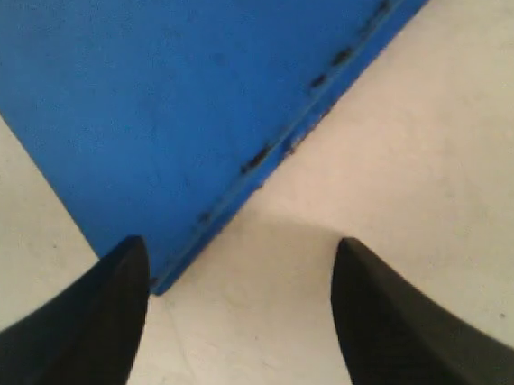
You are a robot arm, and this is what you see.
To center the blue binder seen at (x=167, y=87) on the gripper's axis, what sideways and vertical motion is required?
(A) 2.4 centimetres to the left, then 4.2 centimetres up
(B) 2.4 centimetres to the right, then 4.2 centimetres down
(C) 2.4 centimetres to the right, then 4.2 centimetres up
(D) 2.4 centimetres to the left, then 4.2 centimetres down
A
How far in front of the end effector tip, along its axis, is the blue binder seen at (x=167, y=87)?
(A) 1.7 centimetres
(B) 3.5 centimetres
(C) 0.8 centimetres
B
